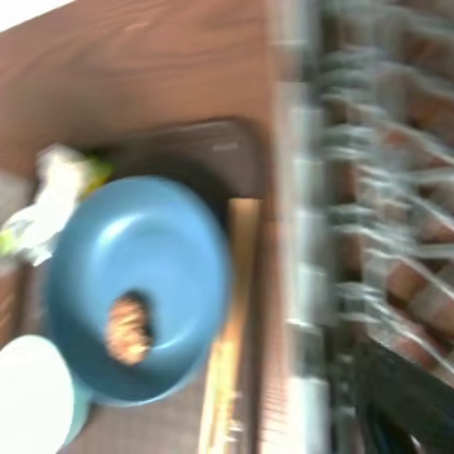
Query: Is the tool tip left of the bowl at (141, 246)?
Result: no
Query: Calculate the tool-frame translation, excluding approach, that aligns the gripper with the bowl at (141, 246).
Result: 36 mm left / 122 mm down
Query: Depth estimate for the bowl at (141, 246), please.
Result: 418 mm
